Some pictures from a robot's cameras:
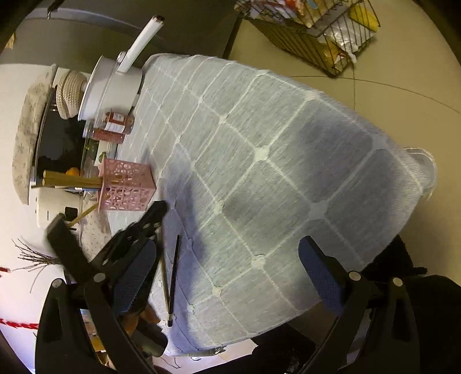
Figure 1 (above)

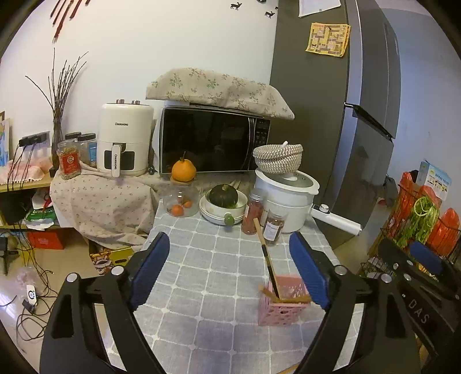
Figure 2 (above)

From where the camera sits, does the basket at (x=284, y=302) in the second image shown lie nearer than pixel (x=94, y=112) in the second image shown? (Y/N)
Y

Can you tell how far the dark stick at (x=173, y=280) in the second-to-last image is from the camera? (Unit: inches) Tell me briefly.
9.6 inches or so.

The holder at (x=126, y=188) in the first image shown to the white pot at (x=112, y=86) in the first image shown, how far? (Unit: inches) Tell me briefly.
About 13.9 inches apart.

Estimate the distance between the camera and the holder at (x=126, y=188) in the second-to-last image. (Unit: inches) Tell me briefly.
Somewhere near 10.3 inches.

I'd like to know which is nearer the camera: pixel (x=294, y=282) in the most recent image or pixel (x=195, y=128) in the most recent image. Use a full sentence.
It looks like pixel (x=294, y=282) in the most recent image is nearer.

